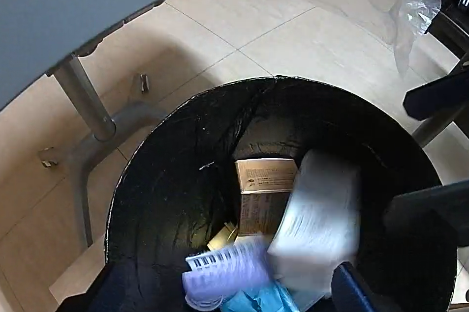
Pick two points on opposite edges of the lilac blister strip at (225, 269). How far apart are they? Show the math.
Physical span ≈ 4.6 cm
Endpoints: (218, 249), (234, 295)
Span in the image = √((234 - 218)² + (295 - 249)²) = 49 px
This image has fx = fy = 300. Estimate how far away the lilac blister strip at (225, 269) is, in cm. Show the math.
Depth = focal length × physical span / span in the image = 300 × 4.6 / 49 = 28.2 cm
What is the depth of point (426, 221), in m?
0.08
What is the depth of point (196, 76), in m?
1.03
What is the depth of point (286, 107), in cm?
22.4
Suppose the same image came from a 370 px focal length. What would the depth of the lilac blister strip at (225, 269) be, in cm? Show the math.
Depth = focal length × physical span / span in the image = 370 × 4.6 / 49 = 34.7 cm
